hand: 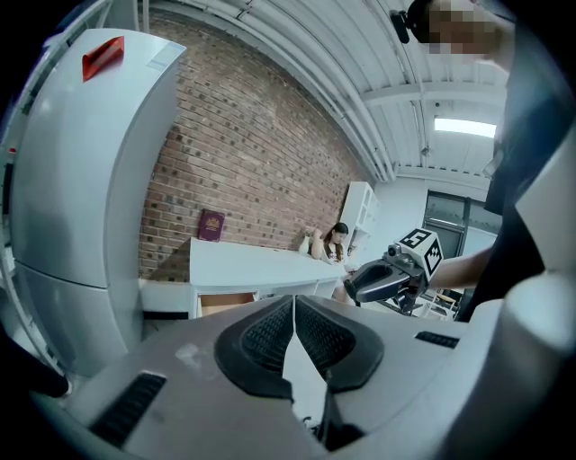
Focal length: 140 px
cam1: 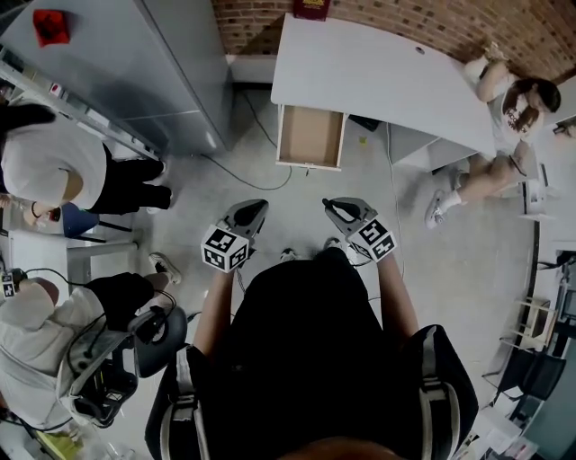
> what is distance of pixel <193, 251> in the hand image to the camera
0.66 metres.
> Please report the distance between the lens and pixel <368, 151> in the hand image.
1.92 metres.
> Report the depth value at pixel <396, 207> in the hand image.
2.40 metres.
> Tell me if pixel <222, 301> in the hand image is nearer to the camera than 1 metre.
Yes.
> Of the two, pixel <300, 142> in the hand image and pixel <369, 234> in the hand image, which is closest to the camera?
Pixel <300, 142> in the hand image.
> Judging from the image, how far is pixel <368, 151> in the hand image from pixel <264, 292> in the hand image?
2.58 metres.
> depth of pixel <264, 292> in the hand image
1.27 metres.
